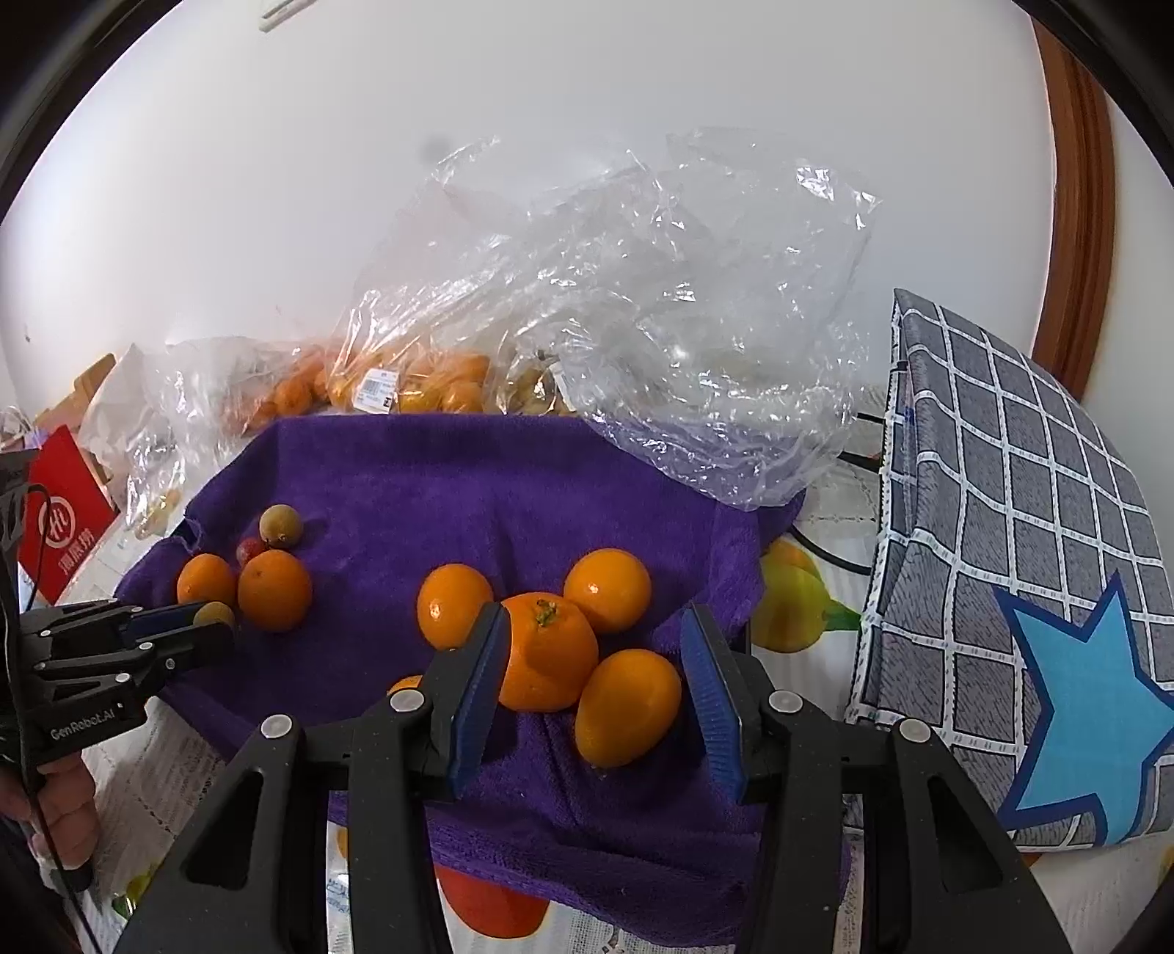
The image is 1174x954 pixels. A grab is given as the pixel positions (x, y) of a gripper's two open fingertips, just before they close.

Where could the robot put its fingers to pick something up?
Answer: [[233, 639], [338, 568]]

